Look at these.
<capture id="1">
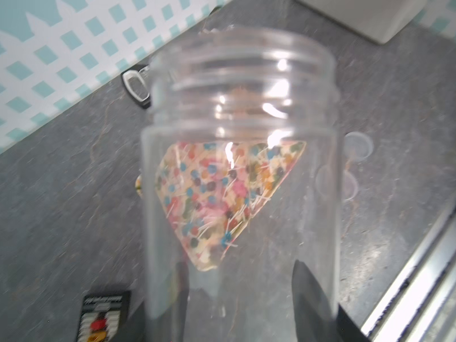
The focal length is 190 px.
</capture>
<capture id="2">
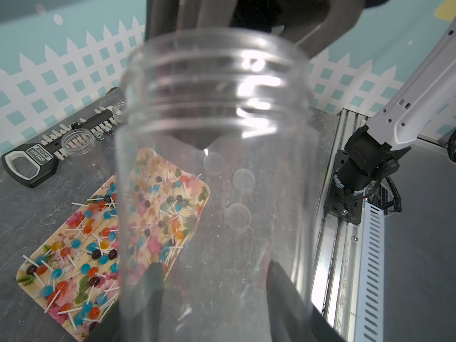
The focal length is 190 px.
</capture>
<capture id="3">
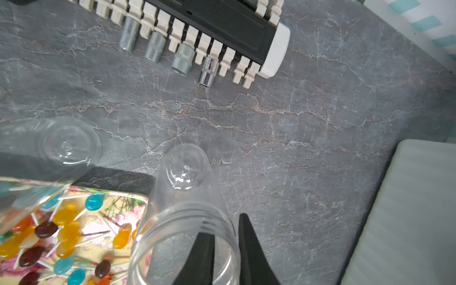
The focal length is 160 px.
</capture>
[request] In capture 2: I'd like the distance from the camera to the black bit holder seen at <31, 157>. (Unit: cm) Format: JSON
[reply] {"estimate_cm": 40.9}
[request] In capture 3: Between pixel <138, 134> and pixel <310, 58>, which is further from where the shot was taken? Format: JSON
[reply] {"estimate": "pixel <310, 58>"}
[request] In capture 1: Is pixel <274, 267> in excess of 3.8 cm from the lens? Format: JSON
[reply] {"estimate": true}
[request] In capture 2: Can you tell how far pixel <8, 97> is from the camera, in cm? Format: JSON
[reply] {"estimate_cm": 41.8}
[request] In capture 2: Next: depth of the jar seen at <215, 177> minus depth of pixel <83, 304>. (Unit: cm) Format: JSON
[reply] {"estimate_cm": -22.2}
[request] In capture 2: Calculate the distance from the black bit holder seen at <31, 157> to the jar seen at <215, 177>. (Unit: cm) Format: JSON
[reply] {"estimate_cm": 57.8}
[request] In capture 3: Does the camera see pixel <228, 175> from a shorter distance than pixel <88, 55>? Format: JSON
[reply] {"estimate": false}
